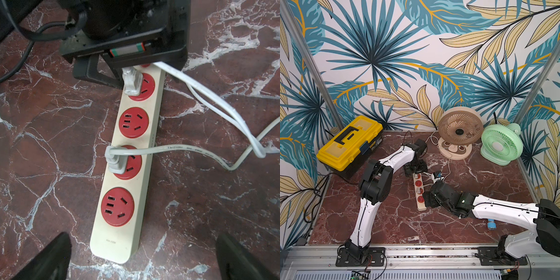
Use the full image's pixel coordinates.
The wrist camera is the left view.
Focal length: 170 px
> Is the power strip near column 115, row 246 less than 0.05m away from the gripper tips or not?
no
